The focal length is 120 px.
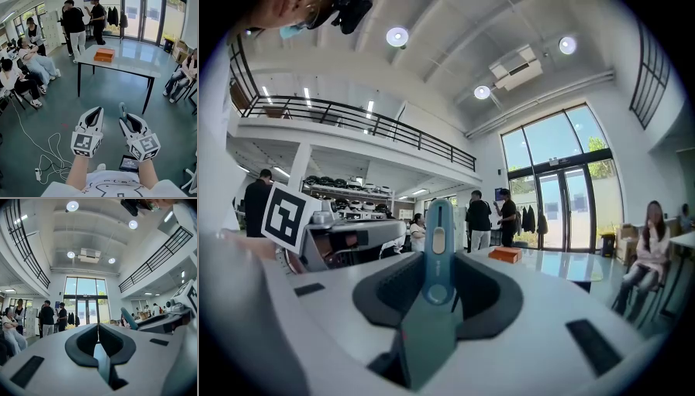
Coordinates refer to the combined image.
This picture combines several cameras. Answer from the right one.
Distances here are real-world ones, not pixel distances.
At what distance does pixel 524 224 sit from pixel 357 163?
5.229 m

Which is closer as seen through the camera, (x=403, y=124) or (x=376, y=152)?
(x=376, y=152)

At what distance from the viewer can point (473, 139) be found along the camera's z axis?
4878 millimetres

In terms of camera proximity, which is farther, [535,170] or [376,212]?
[535,170]

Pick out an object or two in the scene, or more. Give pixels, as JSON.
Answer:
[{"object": "utility knife", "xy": [438, 241]}]

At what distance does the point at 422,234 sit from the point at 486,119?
5036 mm

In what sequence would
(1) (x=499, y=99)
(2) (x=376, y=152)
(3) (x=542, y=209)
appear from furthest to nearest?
(1) (x=499, y=99)
(3) (x=542, y=209)
(2) (x=376, y=152)

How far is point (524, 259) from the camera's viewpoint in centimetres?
80.8

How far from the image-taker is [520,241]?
3.262 meters

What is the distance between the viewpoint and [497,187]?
12.605ft

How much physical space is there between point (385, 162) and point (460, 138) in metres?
3.240

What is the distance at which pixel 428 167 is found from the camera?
9.966 ft

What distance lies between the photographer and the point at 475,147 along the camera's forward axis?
475.1 centimetres

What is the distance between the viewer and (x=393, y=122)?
273.7 cm

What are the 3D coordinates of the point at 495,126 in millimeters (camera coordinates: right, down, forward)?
(2036, -2707, 3795)

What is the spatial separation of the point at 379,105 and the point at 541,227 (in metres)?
6.940

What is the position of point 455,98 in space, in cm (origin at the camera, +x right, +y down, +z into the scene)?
(58.4, -410.9, 391.2)

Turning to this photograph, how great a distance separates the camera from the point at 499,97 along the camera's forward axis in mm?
3355
